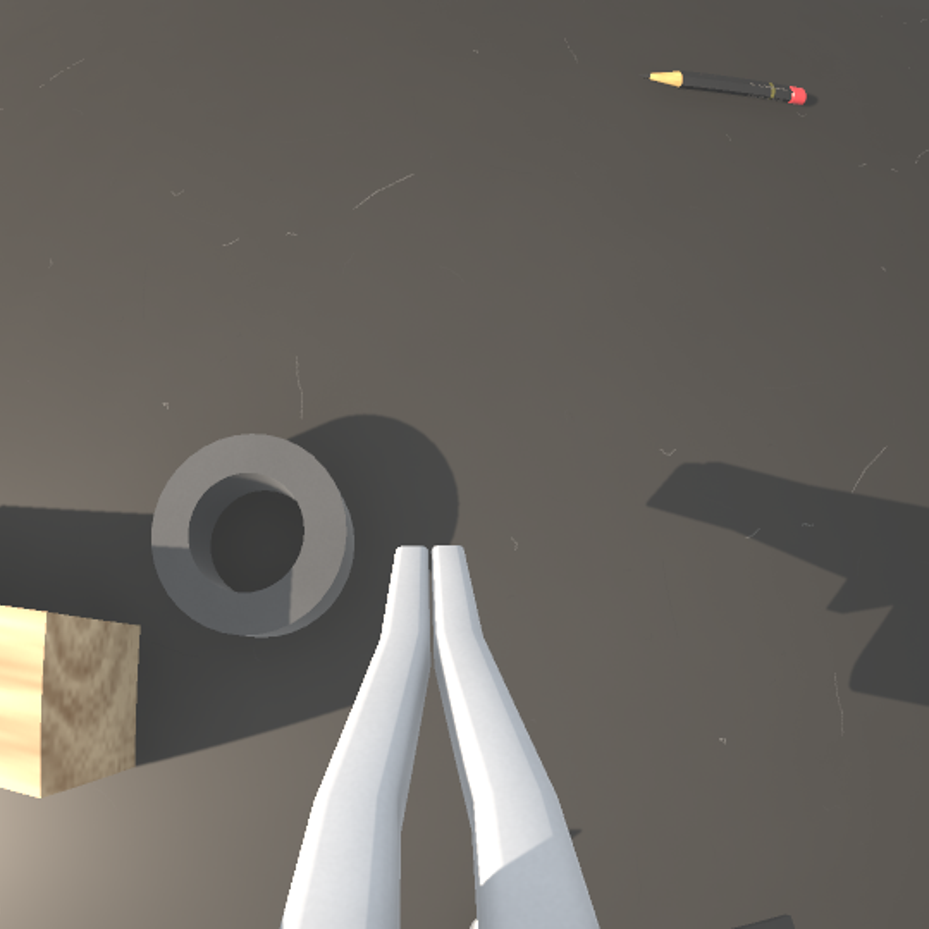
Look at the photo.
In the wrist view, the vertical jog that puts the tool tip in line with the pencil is 4.5 inches up.
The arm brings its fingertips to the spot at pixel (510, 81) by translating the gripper 1.4 inches right, 4.1 inches up and 7.1 inches forward.
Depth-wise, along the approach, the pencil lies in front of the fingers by 7.2 inches.
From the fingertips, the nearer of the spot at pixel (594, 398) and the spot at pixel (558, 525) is the spot at pixel (558, 525).
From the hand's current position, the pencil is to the right.
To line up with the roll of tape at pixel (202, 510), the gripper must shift left.
